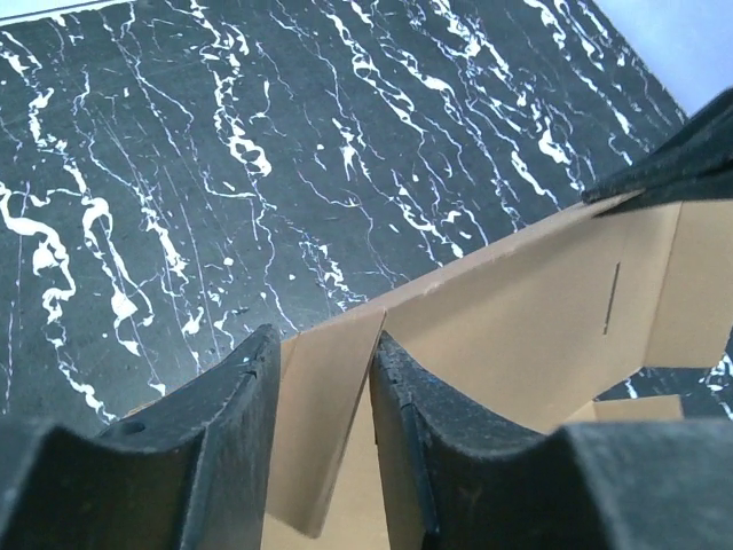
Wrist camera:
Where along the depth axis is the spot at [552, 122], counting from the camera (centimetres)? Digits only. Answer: 54.9
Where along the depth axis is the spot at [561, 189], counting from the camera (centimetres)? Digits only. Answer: 51.4
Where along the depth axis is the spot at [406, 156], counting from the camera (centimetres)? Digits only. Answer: 46.0
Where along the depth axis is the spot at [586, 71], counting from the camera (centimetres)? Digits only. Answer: 60.5
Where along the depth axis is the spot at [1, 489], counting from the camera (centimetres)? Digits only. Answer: 3.0
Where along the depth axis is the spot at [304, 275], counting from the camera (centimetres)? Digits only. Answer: 38.0
